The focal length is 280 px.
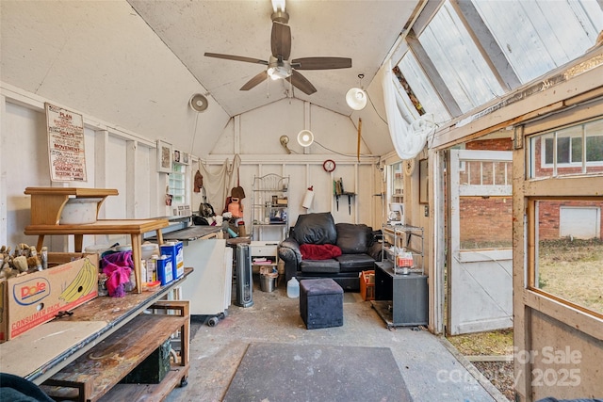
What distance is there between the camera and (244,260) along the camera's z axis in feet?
11.4

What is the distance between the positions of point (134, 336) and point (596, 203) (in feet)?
8.58

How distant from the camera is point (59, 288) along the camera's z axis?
1235mm

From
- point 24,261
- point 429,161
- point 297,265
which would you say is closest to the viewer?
point 24,261

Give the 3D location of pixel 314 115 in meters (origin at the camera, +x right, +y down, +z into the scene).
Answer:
(0.24, -1.60, 5.14)

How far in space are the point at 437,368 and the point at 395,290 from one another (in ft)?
2.60

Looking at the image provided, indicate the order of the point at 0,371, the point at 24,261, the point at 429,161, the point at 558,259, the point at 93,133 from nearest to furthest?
the point at 0,371 → the point at 24,261 → the point at 558,259 → the point at 93,133 → the point at 429,161

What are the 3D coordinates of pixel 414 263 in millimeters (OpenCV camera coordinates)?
(1353, 747, 3309)

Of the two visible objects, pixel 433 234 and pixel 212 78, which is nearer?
pixel 433 234

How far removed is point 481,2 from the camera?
5.82 ft

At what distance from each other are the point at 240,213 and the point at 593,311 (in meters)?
4.43

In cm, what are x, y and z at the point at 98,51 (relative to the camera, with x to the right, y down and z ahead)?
(-147, -108, 199)

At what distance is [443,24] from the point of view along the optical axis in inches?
83.9

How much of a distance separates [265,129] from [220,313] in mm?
3330

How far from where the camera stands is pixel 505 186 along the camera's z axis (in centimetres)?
297

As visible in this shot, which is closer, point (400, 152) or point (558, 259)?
point (558, 259)

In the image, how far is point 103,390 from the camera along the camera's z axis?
1172 mm

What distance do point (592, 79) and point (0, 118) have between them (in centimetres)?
309

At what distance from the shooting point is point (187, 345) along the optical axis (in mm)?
1979

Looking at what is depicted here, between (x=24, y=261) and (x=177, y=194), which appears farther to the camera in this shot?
(x=177, y=194)

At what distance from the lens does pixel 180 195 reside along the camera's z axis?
4.38 m

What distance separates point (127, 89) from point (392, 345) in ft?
11.1

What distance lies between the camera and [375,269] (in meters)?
3.66
